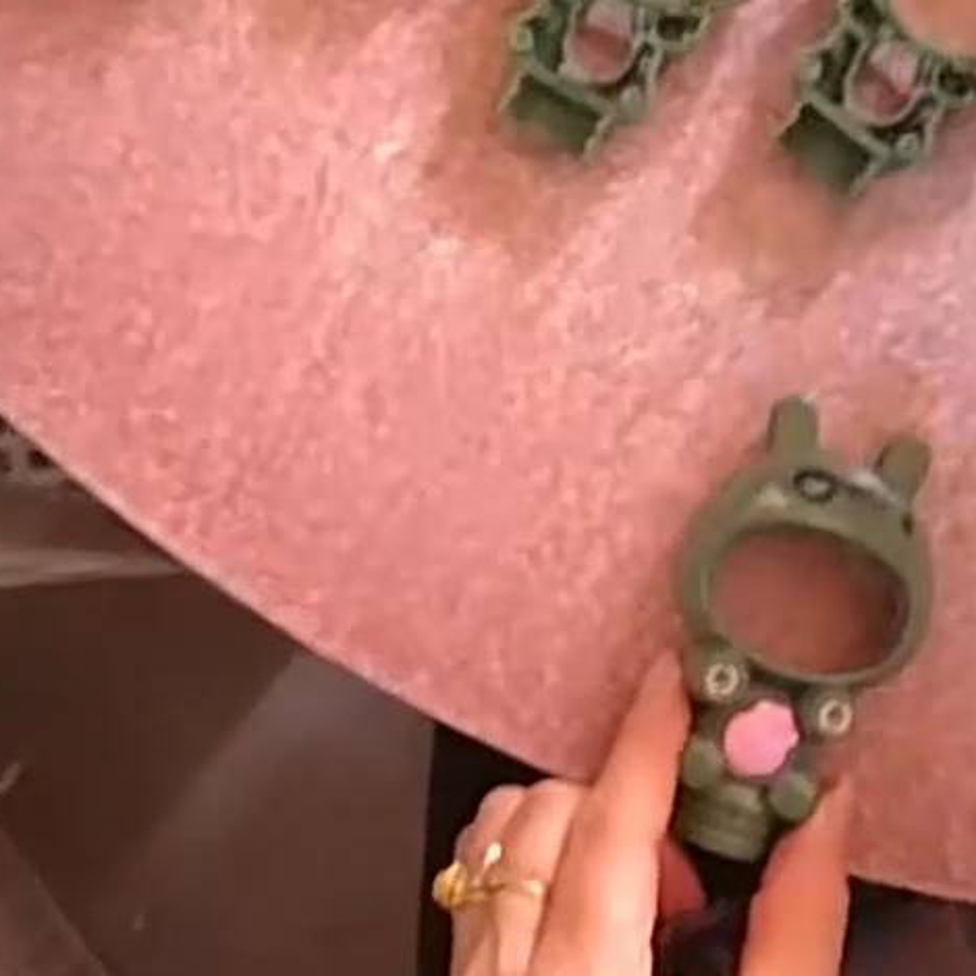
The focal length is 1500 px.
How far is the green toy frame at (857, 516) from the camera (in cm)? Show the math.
Endpoints: (775, 403), (769, 849)
Real span ≈ 10.3 cm
Span in pixels = √((775 − 769)² + (849 − 403)²) = 446 px
Distance = focal length × real span / span in pixels = 1500 × 10.3 / 446 = 34.6 cm
